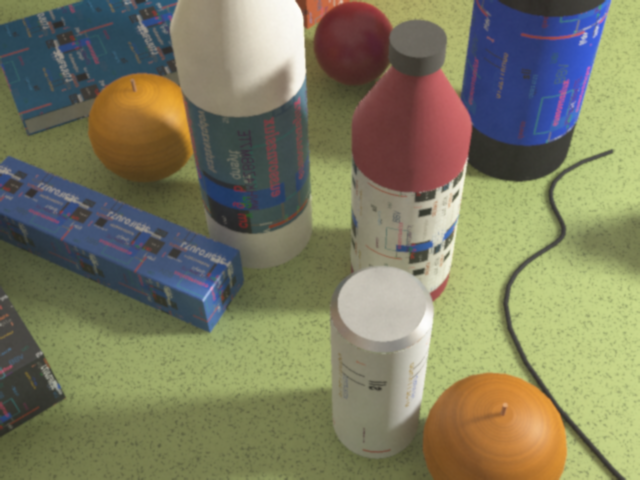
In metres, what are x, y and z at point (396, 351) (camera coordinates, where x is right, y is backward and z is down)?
(0.038, -0.452, 0.055)

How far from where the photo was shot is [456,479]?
0.492 meters

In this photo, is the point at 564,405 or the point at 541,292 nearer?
the point at 564,405

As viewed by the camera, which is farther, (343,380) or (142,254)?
(142,254)

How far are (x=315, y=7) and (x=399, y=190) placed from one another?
1.060 feet

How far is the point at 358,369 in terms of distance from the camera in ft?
1.545

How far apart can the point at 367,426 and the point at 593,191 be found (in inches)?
10.99

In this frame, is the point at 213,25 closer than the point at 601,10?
Yes

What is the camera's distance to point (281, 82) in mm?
518

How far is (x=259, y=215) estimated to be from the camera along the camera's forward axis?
0.598 m

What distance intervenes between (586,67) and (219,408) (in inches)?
13.09

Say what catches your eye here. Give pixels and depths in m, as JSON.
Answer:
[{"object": "ball", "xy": [353, 43], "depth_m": 0.705}, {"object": "can", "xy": [378, 359], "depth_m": 0.457}]

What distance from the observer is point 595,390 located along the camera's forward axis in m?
0.581

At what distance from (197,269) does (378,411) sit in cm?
16.5

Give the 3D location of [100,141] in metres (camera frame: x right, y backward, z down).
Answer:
(-0.157, -0.651, -0.070)

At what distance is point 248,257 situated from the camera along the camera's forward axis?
0.635 meters

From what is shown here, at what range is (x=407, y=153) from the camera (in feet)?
1.647

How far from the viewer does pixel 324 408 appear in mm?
577
